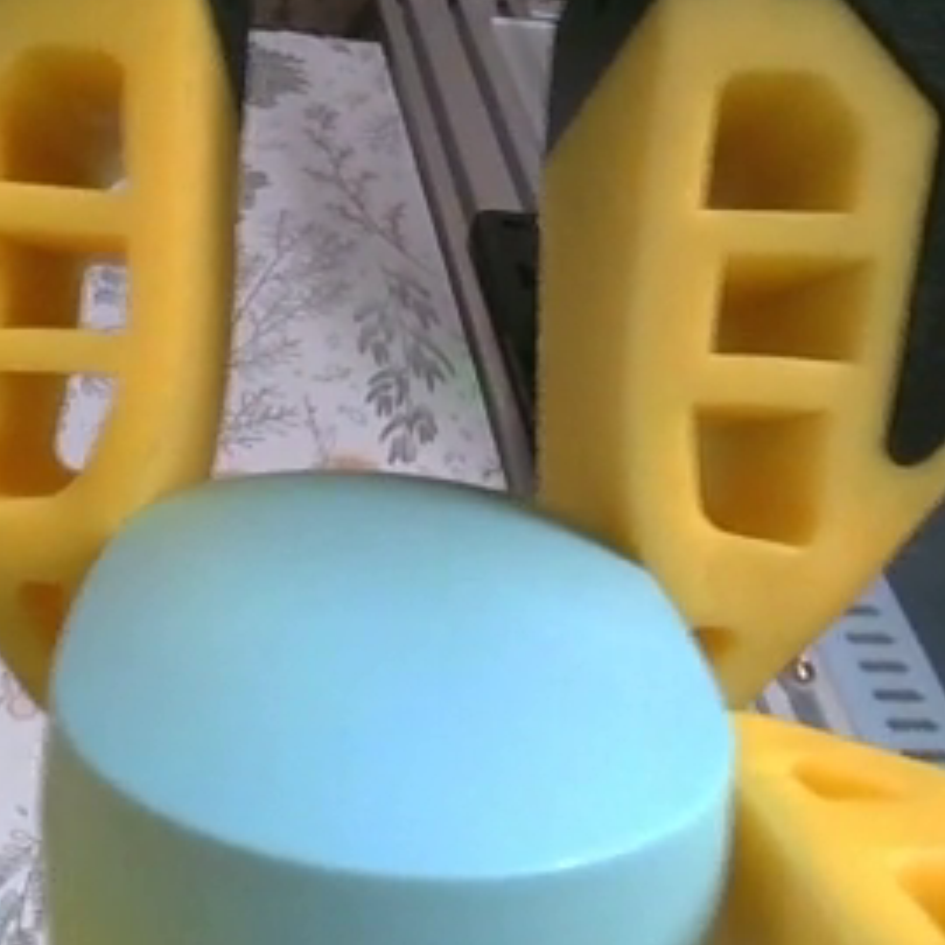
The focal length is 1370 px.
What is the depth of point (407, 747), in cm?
6.9
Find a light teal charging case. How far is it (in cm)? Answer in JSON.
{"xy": [386, 813], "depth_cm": 6.5}
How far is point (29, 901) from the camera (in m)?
0.341
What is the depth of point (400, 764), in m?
0.068
